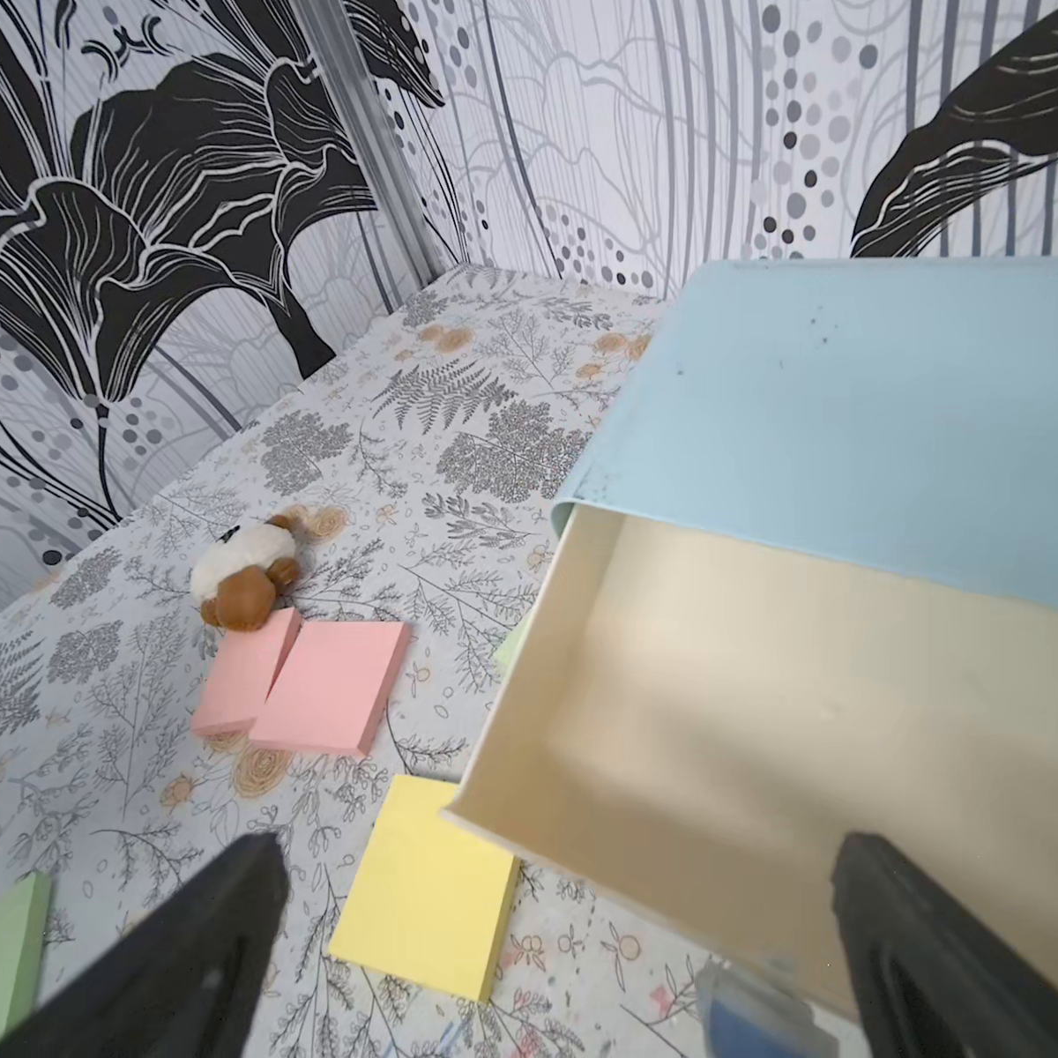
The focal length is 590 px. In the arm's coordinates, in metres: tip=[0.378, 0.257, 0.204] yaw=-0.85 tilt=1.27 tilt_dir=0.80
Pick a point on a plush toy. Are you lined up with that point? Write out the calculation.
Plush toy: pixel (246, 570)
Spot straight below the gripper: (681, 1049)
Gap right in the image ≈ -0.264 m
Gap up in the image ≈ 0.243 m
Image right, in the arm's axes = (cos(yaw), sin(yaw)) = (cos(-0.85), sin(-0.85)) = (0.660, -0.751)
Image up, in the arm's axes = (-sin(yaw), cos(yaw)) = (0.751, 0.660)
Move = gap right * image right + gap up * image up = -0.264 * (0.660, -0.751) + 0.243 * (0.751, 0.660) = (0.008, 0.359) m
New position = tip + move = (0.378, 0.257) + (0.008, 0.359) = (0.386, 0.616) m
Length of the move = sqrt(0.008^2 + 0.359^2) = 0.359 m
Lined up (within 0.02 m)? 0.359 >= 0.02, so no
